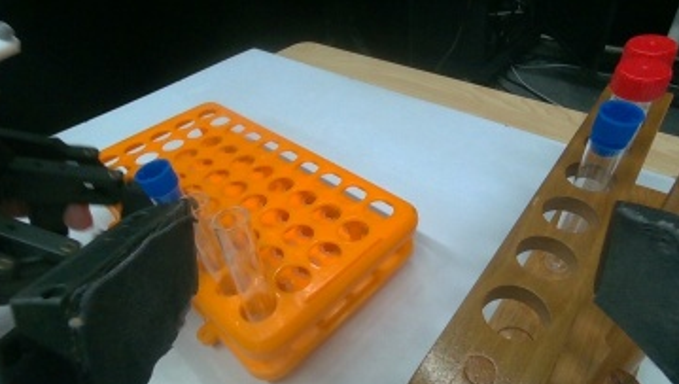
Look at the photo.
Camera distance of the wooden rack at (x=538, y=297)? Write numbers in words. Six inches
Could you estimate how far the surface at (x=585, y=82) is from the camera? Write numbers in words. Sixty-five inches
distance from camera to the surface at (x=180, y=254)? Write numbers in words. Three inches
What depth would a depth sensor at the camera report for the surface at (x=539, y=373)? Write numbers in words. Five inches
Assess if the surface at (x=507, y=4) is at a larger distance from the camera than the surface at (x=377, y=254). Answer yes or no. Yes
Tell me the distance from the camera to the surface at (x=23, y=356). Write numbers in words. Two inches
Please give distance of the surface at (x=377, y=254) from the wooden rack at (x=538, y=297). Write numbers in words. Four inches
